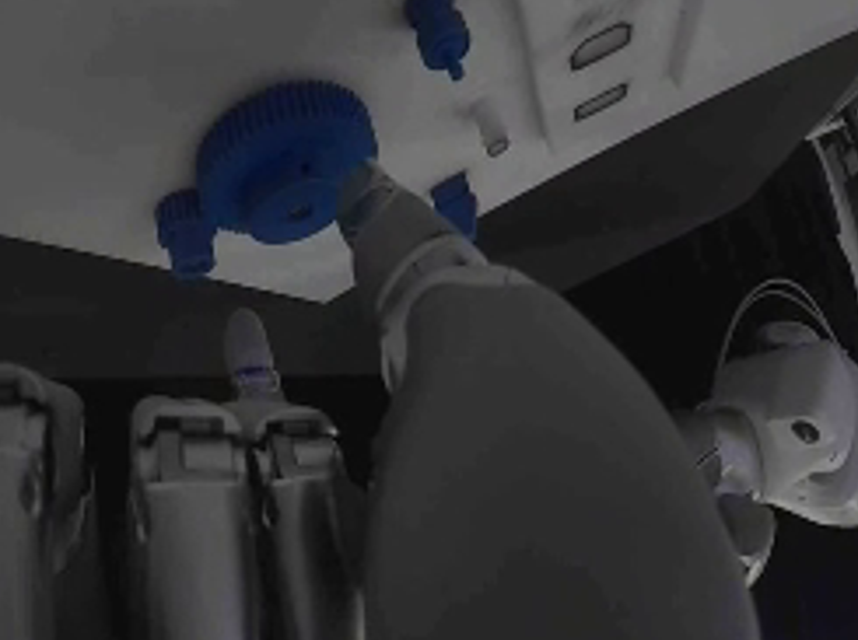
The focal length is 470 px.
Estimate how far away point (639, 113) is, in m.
0.20
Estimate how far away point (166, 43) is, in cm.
9.7
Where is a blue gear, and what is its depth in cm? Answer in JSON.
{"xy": [274, 166], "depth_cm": 13.4}
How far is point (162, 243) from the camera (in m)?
0.15
